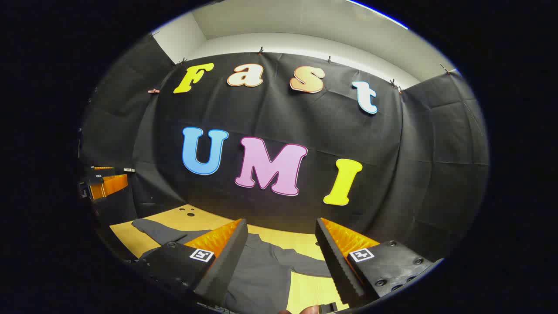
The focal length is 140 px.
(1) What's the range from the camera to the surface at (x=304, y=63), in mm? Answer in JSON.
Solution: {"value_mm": 746}
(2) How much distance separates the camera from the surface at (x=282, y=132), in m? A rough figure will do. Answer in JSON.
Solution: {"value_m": 0.73}
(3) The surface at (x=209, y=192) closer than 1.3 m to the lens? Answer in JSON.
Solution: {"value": true}
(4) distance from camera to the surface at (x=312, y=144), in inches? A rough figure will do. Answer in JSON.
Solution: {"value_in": 29}
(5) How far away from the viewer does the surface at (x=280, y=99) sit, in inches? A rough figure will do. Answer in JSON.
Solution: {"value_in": 29}
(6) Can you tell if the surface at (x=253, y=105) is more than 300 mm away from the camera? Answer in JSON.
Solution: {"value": true}
